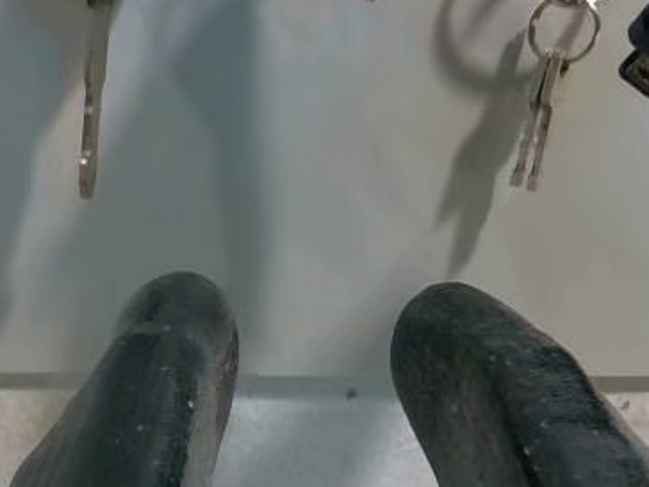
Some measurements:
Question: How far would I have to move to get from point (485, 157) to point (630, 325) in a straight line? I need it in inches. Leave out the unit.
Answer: 3.7

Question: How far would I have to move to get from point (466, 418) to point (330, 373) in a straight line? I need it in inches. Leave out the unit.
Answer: 6.0

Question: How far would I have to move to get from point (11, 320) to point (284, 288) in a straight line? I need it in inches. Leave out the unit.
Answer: 3.0

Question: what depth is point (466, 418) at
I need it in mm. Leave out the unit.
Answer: 80

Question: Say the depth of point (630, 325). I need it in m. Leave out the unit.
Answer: 0.270

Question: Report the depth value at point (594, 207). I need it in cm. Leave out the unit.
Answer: 24.4

